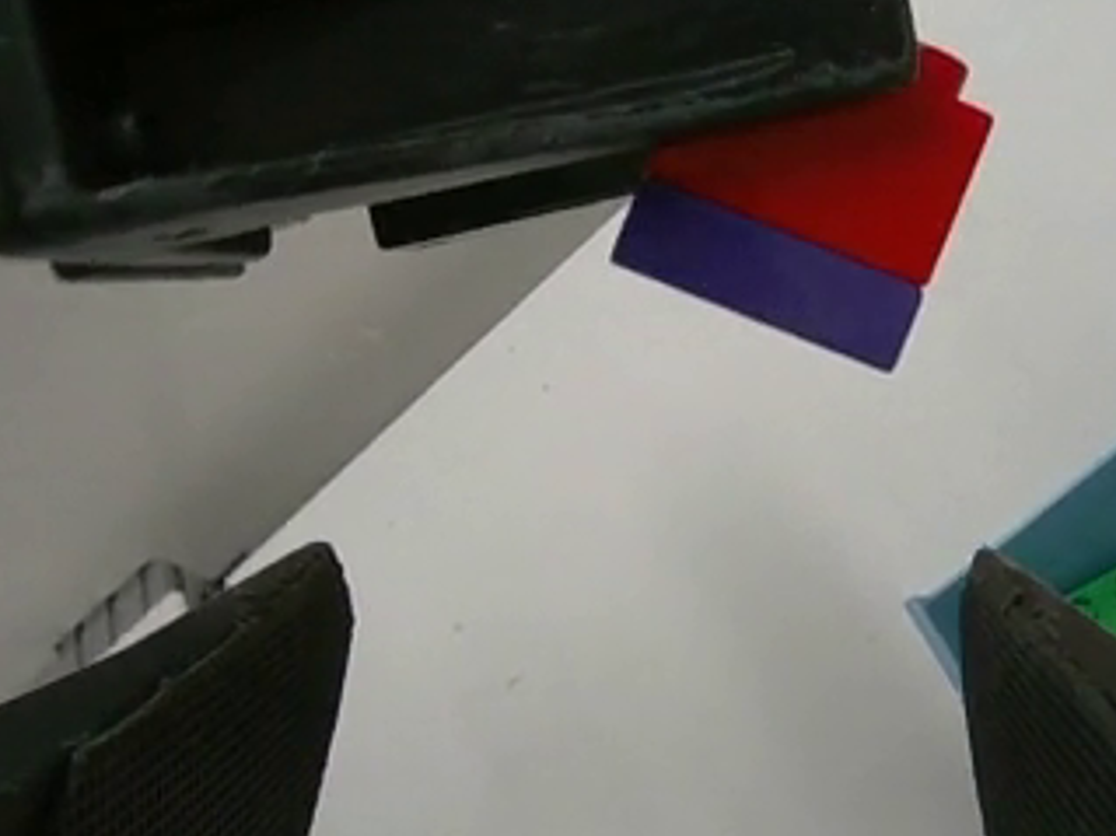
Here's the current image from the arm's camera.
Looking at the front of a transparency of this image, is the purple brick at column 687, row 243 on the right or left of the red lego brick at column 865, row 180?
left
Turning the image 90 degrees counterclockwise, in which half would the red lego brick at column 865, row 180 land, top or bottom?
top
